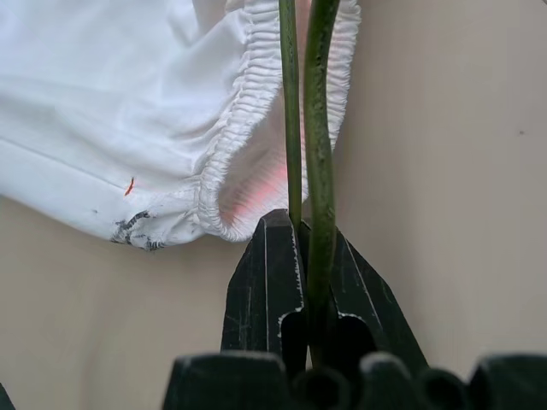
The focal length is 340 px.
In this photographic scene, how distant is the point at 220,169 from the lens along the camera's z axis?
123 millimetres

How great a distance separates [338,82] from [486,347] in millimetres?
153

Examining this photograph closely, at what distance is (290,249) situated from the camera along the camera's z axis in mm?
70

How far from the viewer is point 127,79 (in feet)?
0.558

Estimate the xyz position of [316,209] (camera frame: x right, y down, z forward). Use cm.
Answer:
(0.9, 0.1, 6.5)

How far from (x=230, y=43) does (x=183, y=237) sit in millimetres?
84

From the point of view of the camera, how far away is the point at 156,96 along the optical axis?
0.530 ft

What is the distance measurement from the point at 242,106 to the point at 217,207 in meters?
0.038

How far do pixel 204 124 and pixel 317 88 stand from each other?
93 millimetres

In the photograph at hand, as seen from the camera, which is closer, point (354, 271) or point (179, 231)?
point (354, 271)

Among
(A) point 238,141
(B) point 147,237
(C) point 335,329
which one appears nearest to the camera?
(C) point 335,329

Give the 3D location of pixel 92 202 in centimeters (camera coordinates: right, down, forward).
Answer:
(-8.5, 0.0, 16.1)

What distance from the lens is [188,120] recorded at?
15.1cm

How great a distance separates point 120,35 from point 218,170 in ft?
0.365

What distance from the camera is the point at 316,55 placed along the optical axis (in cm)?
6.0

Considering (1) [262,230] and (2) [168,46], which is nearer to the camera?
(1) [262,230]

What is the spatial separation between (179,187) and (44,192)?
8.5cm

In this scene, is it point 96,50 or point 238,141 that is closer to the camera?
point 238,141

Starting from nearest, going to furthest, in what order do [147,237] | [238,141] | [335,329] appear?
1. [335,329]
2. [238,141]
3. [147,237]

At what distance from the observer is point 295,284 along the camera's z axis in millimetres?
63

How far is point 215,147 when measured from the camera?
127 mm

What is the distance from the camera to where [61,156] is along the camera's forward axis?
0.560 feet

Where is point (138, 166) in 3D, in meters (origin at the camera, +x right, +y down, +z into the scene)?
(-0.061, -0.017, 0.156)
